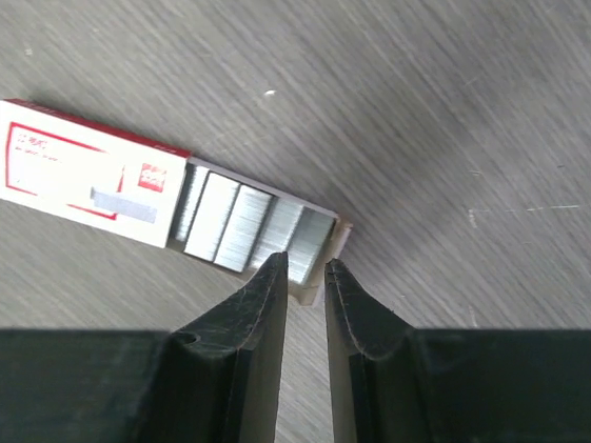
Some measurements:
How far into the scene is point <413, 293>, counting from the camera? 17.9 centimeters
How far does point <151, 55> lie from the point of view of this shot? 15.4 centimeters
Point <395, 299> and point <173, 156>: which of them is farther from the lens? point <395, 299>
From this vantage point, how far off is point <113, 2>? 14.9 centimeters
Point <413, 293> is how far from point <113, 2>? 16.4 centimeters
Checking: how far is point <307, 255> from my camera right now? 17.3 centimeters
What depth would a depth sensor at the camera report for point <421, 44>? 14.7 centimeters
What's the spatial distance between point <307, 255> and point <151, 55>? 9.8 centimeters
